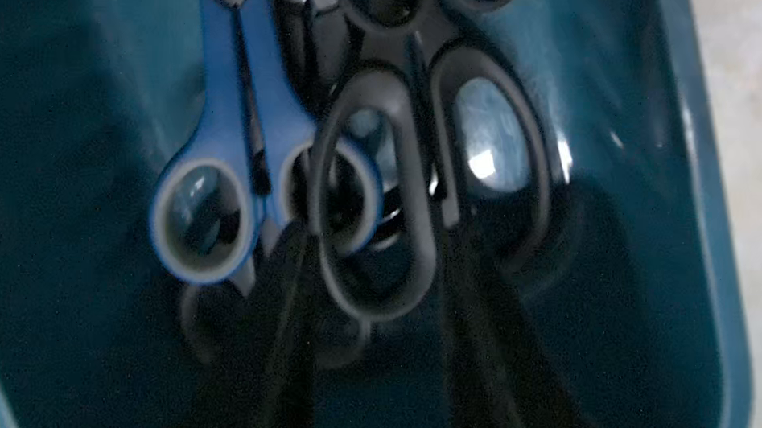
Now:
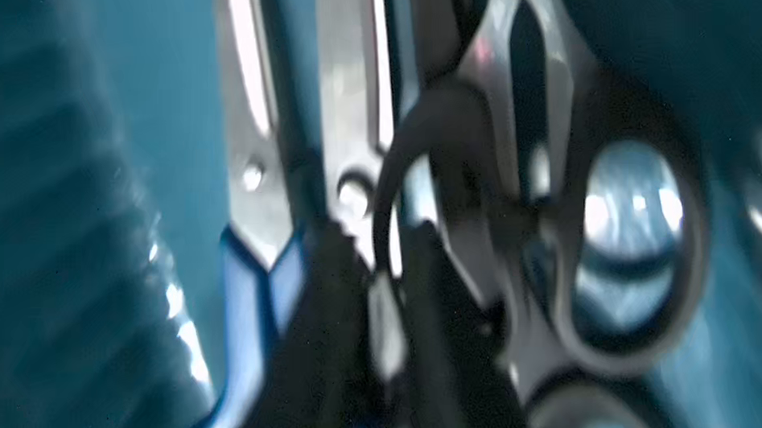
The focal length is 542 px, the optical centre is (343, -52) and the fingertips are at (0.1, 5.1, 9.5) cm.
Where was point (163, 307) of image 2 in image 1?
[132, 102]
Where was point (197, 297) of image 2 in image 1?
[161, 89]
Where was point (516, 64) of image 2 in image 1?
out of view
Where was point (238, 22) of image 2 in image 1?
out of view
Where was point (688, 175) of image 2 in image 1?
out of view
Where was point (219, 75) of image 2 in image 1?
out of view
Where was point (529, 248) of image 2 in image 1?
out of view
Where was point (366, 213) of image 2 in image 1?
out of view
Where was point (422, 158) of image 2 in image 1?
out of view
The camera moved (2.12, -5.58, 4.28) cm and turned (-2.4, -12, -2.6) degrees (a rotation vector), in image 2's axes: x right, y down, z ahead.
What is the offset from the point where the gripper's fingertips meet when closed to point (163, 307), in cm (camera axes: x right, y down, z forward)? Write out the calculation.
Same point in image 1: (132, 102)
Lens distortion: small
With the camera's turn undone = (132, 102) rotated by (2.4, 12, 2.6) degrees = (250, 63)
Disparity in y = 63 - 307 = -244 px
Pixels from centre = 63 - (-52) = 115 px
Depth = (focal length * move down - pixels from centre * move ahead) / disparity = (542 * (-5.58) - 115 * 4.28) / (-244) = (-3024.36 - 492.2) / (-244) = -3516.56 / (-244) = 14.4 cm
Right of the camera: about -4.8 cm
Down from the camera: about 8.9 cm
Offset = (right, down, depth) - fingertips = (-4.8, 8.9, 14.4) - (0.1, 5.1, 9.5) = (-4.9, 3.8, 4.9) cm
Between the fingers? no
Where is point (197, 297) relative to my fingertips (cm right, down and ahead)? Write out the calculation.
Same point in image 1: (161, 89)
Lens distortion: small
With the camera's turn undone = (161, 89) rotated by (2.4, 12, 2.6) degrees = (276, 54)
Disparity in y = 54 - 297 = -243 px
Pixels from centre = 54 - (-52) = 106 px
Depth = (focal length * move down - pixels from centre * move ahead) / disparity = (542 * (-5.58) - 106 * 4.28) / (-243) = (-3024.36 - 453.68) / (-243) = -3478.04 / (-243) = 14.3 cm
Right of the camera: about -3.9 cm
Down from the camera: about 8.6 cm
Offset = (right, down, depth) - fingertips = (-3.9, 8.6, 14.3) - (0.1, 5.1, 9.5) = (-4.0, 3.5, 4.8) cm
Between the fingers? no
